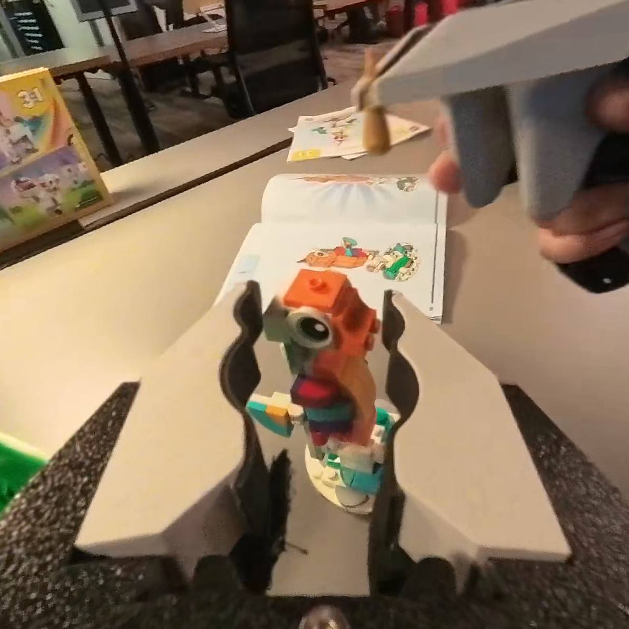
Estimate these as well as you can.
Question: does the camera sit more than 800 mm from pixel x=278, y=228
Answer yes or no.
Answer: no

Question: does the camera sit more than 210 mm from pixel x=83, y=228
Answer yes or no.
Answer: yes

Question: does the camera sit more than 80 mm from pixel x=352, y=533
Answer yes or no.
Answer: yes

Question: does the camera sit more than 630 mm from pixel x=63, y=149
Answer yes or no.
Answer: no

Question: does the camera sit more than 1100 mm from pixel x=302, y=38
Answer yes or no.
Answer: yes

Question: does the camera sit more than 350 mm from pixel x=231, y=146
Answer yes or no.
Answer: yes

